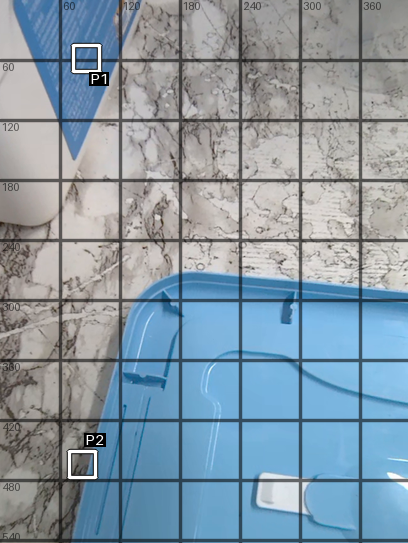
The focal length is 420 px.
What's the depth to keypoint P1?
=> roughly 30.3 cm
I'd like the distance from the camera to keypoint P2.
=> roughly 22.5 cm
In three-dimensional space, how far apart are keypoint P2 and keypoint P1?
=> roughly 25.1 cm
